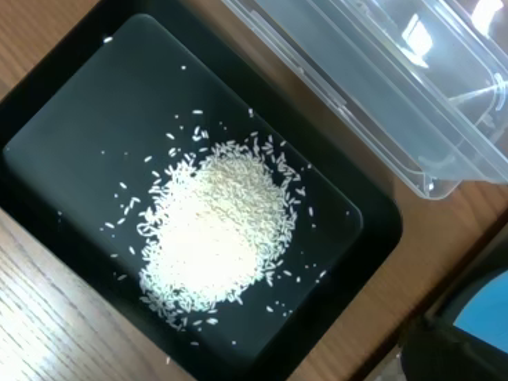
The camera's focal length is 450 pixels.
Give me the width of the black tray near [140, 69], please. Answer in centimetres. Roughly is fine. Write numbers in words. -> Twenty centimetres
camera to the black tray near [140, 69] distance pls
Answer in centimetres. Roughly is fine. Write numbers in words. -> Thirty-five centimetres
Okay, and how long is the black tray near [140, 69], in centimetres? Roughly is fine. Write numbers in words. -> Twenty-nine centimetres
